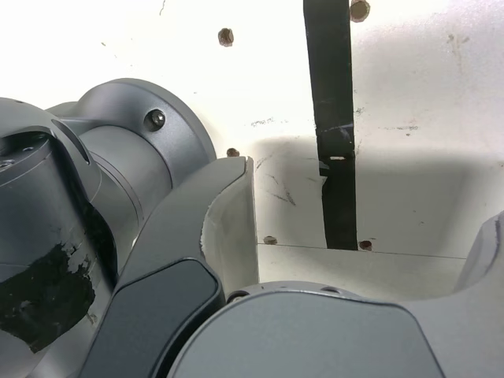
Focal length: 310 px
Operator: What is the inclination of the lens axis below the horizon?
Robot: 53°.
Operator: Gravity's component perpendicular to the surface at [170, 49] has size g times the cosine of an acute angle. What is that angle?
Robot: 0°.
